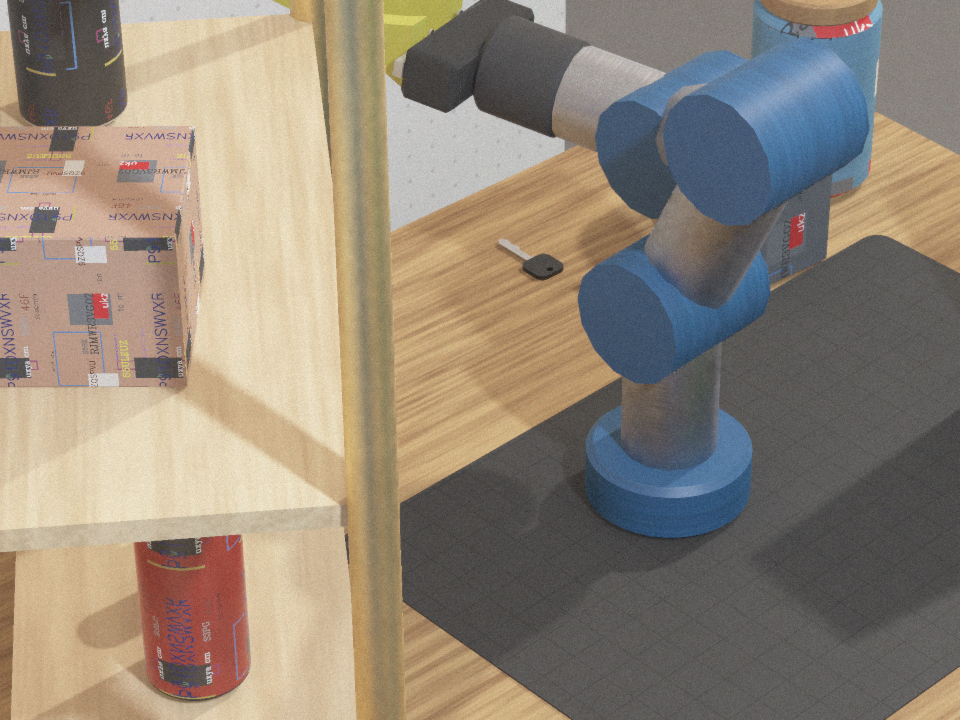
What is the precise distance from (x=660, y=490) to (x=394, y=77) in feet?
0.900

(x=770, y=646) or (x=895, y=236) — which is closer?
(x=770, y=646)

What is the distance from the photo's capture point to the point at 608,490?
159.5 centimetres

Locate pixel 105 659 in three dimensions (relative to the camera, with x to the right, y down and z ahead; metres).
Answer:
(-0.190, 0.152, 1.508)

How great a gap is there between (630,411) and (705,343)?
2.71 inches

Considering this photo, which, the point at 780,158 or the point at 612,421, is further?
the point at 612,421

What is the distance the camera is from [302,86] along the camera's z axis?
4.857 feet

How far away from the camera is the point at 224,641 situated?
1.462m

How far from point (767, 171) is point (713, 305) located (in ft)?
0.434

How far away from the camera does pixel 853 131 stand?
4.750 ft

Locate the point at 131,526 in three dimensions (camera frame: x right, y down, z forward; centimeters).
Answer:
(-14.1, 6.7, 120.0)

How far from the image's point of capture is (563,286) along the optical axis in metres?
1.801

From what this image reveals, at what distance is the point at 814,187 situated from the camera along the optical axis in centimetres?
178.0

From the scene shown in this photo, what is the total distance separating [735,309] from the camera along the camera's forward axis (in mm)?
1542

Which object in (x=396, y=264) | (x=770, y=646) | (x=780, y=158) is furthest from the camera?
(x=396, y=264)

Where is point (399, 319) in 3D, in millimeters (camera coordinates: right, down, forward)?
(-48, -24, 1774)

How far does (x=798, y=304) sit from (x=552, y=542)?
0.272 meters

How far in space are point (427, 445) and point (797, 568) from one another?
0.228 meters

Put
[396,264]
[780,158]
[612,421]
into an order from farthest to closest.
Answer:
[396,264] > [612,421] > [780,158]

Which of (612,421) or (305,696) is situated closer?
(305,696)

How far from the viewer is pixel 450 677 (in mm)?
1512

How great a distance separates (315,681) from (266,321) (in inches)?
10.02

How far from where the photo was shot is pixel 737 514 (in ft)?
5.276
